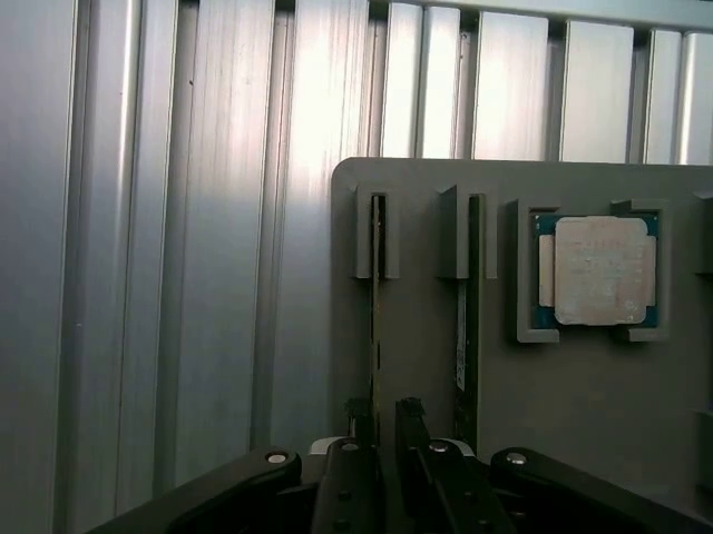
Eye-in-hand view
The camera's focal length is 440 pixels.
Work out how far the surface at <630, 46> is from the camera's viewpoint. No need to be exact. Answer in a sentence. I'd say 195 millimetres.
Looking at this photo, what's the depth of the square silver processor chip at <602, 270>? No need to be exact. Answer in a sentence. That's 172 millimetres.
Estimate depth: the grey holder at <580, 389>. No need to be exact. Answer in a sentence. The depth is 185 millimetres.
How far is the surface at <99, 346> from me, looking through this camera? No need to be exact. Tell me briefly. Roughly 182 millimetres from the viewpoint.
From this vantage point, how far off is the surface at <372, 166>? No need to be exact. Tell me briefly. About 181 millimetres.
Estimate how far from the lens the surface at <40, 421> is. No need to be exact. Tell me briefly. Around 180 millimetres.
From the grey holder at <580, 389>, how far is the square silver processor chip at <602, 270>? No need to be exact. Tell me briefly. Estimated: 52 millimetres.
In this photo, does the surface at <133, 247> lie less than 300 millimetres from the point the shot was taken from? yes
